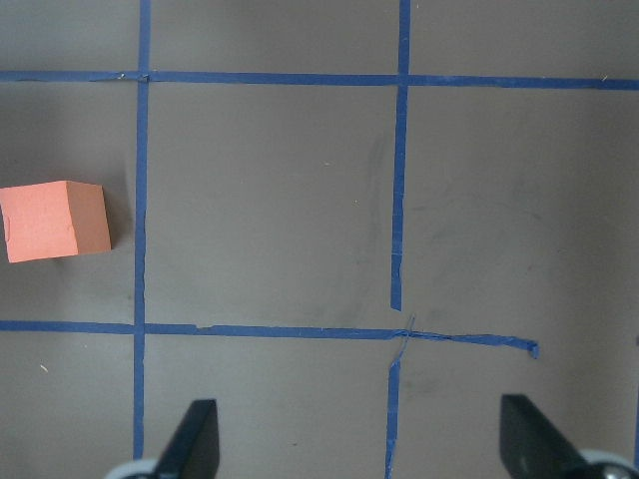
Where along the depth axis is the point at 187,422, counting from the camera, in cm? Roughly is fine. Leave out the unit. 13
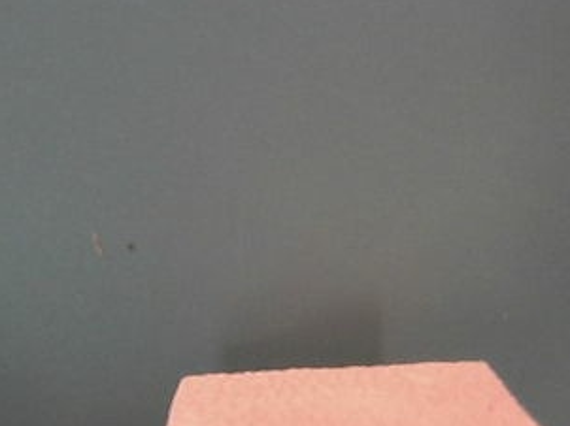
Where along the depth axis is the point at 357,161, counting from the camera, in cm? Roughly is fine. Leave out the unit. 19
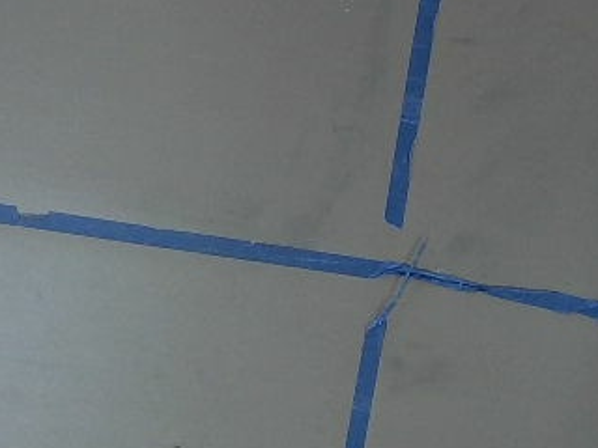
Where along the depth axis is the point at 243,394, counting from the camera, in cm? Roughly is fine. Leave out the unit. 45
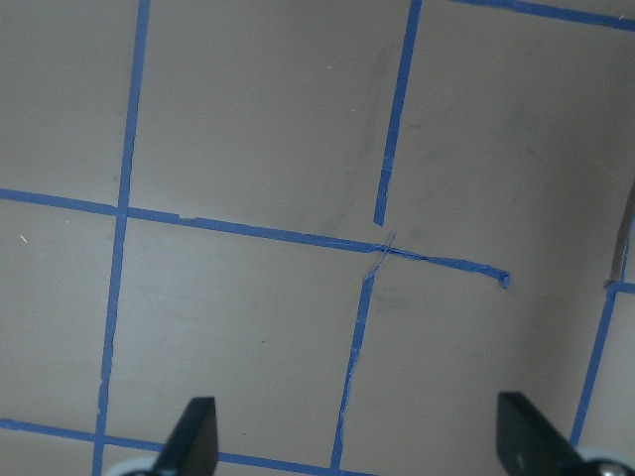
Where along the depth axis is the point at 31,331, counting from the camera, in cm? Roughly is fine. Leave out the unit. 46
